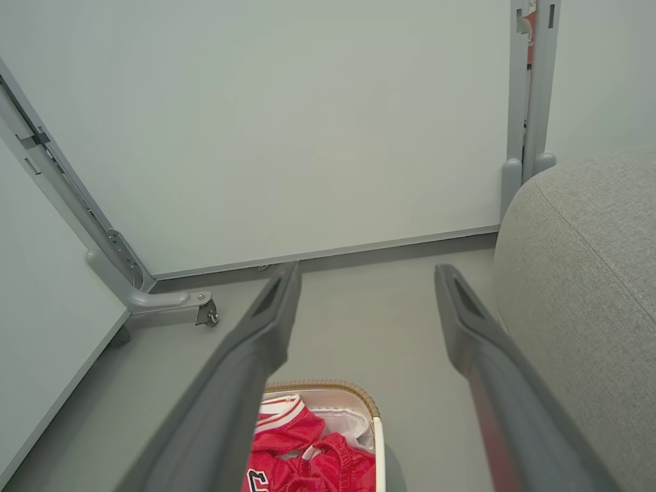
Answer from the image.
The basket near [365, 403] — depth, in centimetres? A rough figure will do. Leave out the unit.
42
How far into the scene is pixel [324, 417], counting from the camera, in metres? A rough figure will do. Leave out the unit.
0.48
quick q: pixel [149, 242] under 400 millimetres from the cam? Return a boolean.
false
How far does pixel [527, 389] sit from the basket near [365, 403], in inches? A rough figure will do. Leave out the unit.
16
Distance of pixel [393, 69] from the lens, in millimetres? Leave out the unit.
602
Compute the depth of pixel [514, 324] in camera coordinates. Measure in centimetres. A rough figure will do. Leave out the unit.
43
